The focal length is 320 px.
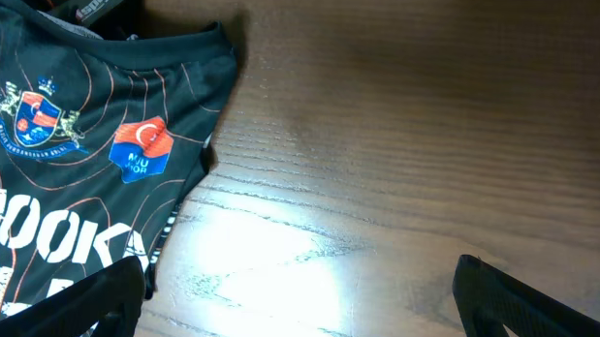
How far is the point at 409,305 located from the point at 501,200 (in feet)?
0.272

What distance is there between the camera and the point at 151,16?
7.22 inches

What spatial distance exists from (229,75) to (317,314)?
157mm

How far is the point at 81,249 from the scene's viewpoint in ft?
0.638

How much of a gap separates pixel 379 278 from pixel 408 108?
103 millimetres

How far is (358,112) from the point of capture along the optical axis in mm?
181

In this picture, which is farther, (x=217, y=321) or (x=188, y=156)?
(x=217, y=321)

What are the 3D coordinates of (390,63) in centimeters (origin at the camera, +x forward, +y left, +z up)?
(17.5, -5.0, 5.9)

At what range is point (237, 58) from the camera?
0.598ft

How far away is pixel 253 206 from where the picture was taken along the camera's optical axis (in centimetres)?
19.5

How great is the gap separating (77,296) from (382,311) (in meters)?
0.174

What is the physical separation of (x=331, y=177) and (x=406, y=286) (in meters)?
0.081

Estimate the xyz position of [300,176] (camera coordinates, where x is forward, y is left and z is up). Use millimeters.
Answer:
(189, 0, -5)

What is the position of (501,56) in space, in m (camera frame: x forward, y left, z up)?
(0.169, -0.109, 0.061)

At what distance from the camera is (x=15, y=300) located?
21.1 cm

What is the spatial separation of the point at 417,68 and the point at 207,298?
19.3cm

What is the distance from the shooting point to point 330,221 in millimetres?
191

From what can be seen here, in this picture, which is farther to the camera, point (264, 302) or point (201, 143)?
point (264, 302)

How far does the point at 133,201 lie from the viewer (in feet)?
0.611

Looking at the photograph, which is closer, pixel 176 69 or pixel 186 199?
pixel 176 69

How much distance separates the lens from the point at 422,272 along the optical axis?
0.191 metres
